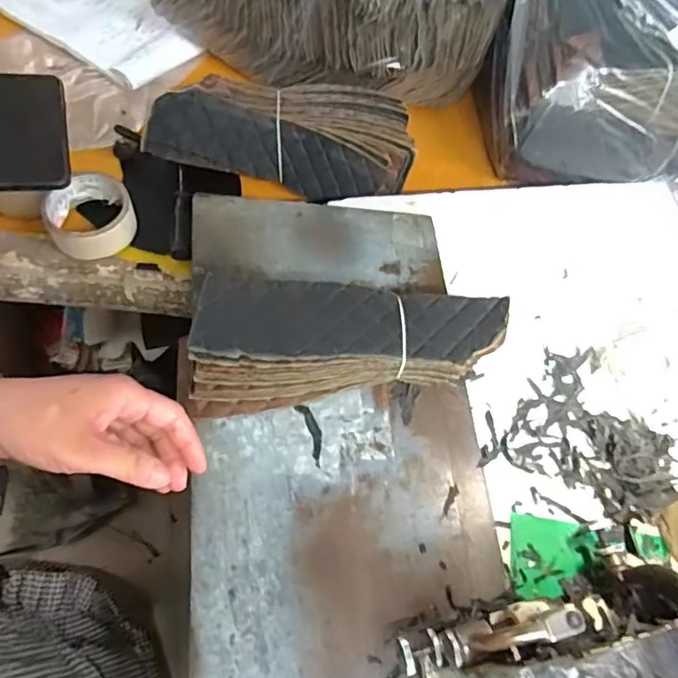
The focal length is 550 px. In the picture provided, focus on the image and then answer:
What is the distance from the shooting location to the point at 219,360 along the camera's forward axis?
429 mm

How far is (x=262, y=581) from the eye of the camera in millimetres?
422

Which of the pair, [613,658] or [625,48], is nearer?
[613,658]

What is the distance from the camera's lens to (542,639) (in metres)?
0.321

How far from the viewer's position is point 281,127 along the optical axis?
23.53 inches

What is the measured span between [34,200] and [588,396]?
1.991 ft

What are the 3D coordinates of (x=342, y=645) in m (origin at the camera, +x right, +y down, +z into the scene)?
(0.002, 0.230, 0.410)

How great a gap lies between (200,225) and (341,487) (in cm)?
29.8

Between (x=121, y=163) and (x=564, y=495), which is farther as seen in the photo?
(x=121, y=163)

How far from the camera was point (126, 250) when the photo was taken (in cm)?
58.2

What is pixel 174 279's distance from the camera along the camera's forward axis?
1.933 ft

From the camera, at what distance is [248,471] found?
455 mm

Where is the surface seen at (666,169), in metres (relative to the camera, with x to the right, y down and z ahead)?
(0.396, -0.205, 0.661)

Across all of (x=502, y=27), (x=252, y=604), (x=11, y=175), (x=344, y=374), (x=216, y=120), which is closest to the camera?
(x=252, y=604)

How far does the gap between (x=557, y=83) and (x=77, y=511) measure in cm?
111.1

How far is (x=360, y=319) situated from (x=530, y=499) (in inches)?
8.59

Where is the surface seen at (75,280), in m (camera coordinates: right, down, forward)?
(-0.275, -0.062, 0.573)

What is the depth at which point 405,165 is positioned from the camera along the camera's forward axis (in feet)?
2.050

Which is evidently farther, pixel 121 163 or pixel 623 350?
pixel 121 163

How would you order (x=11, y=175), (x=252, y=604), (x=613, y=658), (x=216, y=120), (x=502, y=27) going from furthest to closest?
(x=502, y=27)
(x=216, y=120)
(x=11, y=175)
(x=252, y=604)
(x=613, y=658)

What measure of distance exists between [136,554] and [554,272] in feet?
3.060

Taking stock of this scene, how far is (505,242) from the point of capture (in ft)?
1.984

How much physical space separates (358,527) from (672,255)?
486mm
